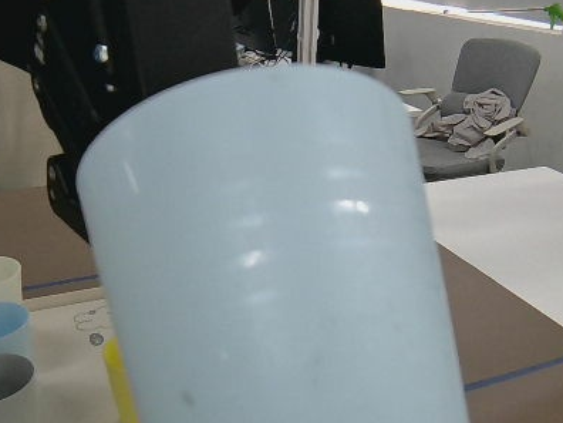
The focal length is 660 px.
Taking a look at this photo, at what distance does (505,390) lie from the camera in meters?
0.699

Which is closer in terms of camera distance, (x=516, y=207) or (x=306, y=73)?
(x=306, y=73)

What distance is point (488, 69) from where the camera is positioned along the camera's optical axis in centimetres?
299.9

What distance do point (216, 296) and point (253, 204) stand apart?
0.73 inches

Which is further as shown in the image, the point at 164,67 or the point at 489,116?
the point at 489,116

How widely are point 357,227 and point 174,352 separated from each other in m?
0.042

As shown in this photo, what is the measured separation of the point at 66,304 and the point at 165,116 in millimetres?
773

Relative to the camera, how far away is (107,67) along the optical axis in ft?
0.624

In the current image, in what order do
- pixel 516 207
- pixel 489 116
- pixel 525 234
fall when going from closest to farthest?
pixel 525 234, pixel 516 207, pixel 489 116

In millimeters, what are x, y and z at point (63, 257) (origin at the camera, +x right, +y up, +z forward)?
(-325, -68, 975)

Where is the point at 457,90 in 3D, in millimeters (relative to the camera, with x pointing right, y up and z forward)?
(840, 577, 3192)

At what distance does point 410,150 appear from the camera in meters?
0.147

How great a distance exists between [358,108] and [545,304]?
3.407ft

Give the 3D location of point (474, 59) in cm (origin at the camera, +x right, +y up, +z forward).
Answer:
(88.5, 69.7, 307.3)

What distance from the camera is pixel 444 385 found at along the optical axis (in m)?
0.130

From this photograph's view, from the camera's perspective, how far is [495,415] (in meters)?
0.661

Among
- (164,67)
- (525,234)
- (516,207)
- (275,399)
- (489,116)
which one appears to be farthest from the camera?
(489,116)

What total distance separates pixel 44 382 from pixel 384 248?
2.145ft

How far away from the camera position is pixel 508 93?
9.550 feet

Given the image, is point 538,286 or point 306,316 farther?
point 538,286

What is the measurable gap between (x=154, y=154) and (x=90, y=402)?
0.602 m

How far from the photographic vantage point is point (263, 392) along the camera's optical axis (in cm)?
11.7

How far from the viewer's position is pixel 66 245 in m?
1.011
